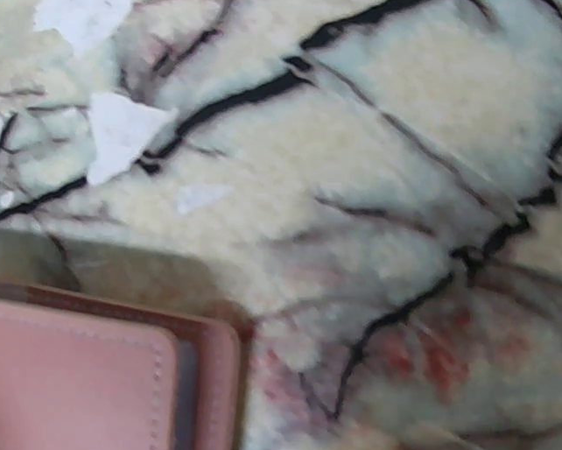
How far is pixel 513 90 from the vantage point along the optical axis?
0.110 metres

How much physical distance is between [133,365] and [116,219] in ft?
0.126

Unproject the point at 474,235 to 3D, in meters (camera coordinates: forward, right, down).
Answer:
(0.113, 0.039, 0.001)

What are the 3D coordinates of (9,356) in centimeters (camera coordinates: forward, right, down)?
(12.6, -6.4, 3.0)

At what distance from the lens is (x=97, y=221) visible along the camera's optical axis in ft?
0.459

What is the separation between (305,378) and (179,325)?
0.098ft

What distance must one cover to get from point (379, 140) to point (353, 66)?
17 mm

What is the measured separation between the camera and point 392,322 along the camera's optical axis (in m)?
0.119

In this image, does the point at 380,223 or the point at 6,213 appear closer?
the point at 380,223

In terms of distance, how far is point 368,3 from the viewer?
0.118 meters

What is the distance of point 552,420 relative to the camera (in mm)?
108

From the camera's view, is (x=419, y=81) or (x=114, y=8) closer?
(x=419, y=81)

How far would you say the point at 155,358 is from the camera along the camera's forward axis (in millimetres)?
115

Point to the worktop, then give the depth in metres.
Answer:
(485, 115), 0.112 metres

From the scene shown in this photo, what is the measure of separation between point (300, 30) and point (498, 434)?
0.310ft

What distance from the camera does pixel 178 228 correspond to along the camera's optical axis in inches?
5.24

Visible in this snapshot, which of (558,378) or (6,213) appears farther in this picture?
(6,213)

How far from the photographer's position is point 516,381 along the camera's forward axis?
0.363ft
